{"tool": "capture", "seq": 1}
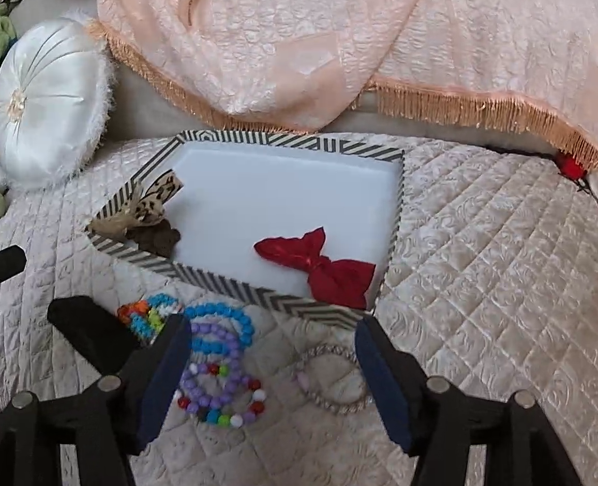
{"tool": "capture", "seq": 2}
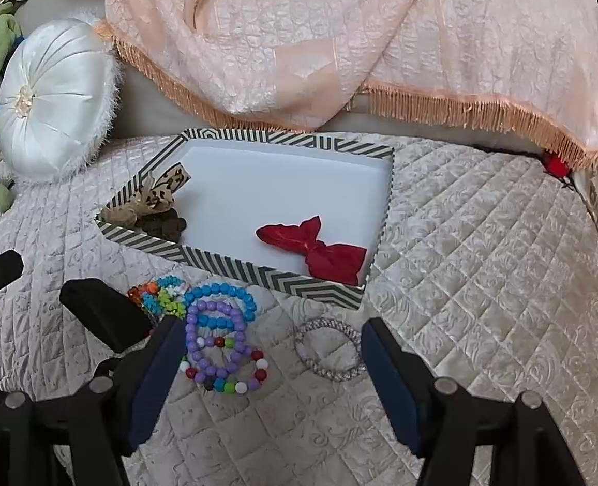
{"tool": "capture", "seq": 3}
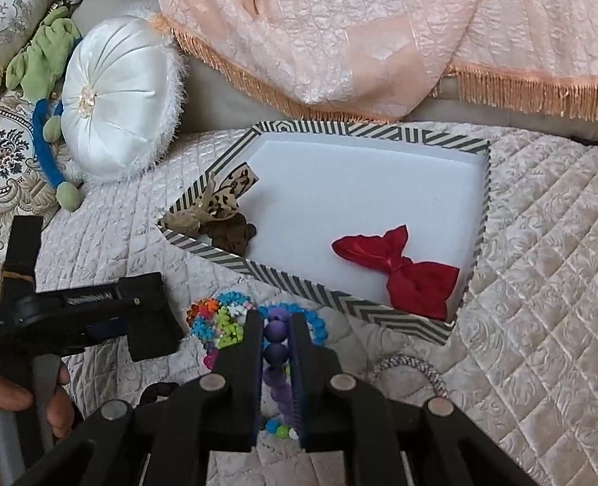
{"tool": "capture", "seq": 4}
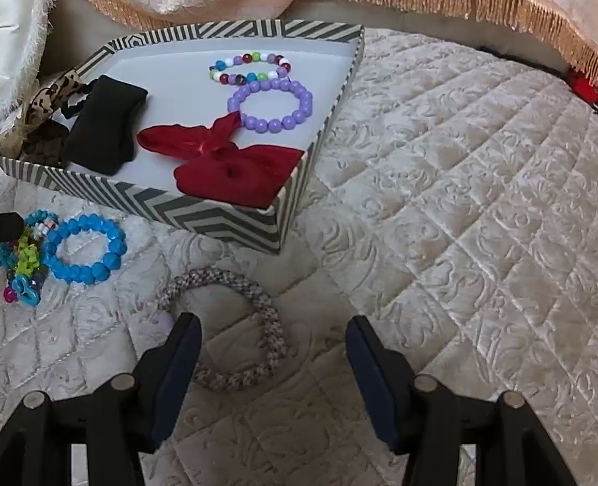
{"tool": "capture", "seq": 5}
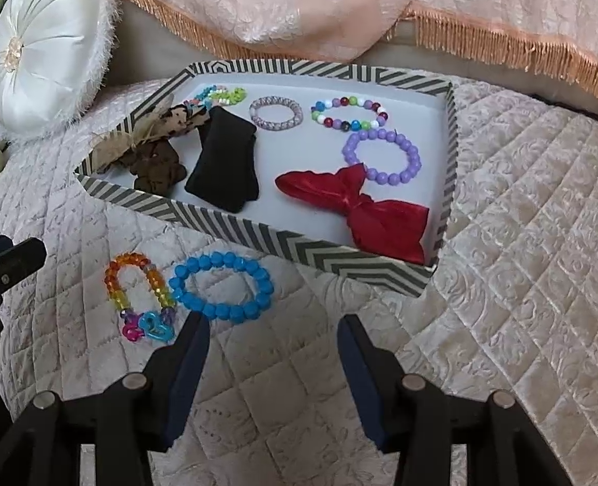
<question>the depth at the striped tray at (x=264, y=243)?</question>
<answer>20 cm</answer>
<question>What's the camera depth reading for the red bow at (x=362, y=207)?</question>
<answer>20 cm</answer>
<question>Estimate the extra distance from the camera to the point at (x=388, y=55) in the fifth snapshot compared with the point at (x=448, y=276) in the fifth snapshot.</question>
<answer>16 cm</answer>
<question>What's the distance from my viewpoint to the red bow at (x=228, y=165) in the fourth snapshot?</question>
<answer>15 cm</answer>
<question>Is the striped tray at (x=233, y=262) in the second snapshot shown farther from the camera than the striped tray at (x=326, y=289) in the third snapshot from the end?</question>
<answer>yes</answer>
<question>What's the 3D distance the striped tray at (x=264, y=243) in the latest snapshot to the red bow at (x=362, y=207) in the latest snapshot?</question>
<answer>7 cm</answer>
